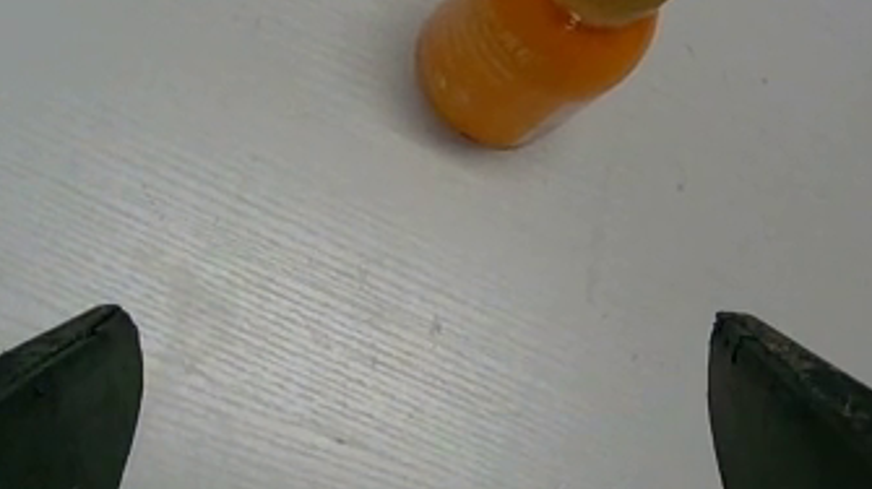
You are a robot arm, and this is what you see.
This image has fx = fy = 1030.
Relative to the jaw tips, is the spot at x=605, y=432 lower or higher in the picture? lower
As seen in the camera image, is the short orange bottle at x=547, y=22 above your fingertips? yes
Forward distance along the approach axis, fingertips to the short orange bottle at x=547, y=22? ~16.0 cm
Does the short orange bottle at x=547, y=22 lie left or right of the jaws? right
